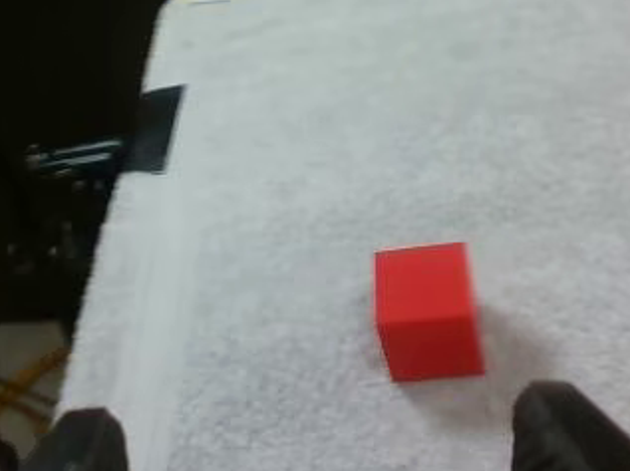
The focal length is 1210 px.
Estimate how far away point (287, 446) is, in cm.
48.8
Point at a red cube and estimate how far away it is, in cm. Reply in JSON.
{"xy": [428, 316], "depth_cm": 47.0}
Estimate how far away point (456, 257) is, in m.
0.488
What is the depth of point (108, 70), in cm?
126.5
